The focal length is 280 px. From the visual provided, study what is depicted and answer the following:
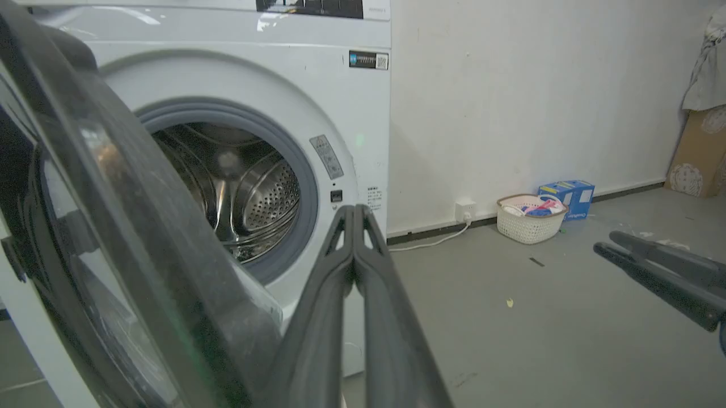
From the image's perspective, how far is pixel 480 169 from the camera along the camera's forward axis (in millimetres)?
1283

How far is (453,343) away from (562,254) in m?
0.733

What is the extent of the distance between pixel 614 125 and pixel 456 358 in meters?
1.611

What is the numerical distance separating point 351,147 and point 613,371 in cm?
87.4

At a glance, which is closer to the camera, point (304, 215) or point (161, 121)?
point (161, 121)

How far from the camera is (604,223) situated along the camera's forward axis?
1.385 m

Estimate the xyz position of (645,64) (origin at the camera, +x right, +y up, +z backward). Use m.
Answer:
(1.542, 0.724, -1.385)

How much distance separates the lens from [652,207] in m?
1.538

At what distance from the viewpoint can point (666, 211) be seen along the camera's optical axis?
1490mm

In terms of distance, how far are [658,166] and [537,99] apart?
1.334m

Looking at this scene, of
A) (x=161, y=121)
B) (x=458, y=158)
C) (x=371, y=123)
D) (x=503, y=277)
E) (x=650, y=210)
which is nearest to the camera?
(x=161, y=121)

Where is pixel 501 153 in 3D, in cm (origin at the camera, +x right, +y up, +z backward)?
(66.6, 20.9, -128.9)

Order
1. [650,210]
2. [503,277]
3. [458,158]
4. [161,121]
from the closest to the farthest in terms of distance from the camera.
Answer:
[161,121] → [503,277] → [458,158] → [650,210]

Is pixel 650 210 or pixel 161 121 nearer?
pixel 161 121

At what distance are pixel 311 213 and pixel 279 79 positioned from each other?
0.736 ft

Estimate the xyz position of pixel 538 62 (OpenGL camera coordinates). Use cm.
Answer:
(78.0, 59.5, -117.2)

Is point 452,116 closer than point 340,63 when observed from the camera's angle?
No

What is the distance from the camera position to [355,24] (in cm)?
39.9

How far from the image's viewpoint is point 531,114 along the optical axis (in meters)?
1.260

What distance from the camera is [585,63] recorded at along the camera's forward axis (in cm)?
125.5

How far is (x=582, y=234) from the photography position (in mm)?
1300

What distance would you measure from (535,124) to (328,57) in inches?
49.57

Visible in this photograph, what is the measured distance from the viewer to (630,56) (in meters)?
1.330
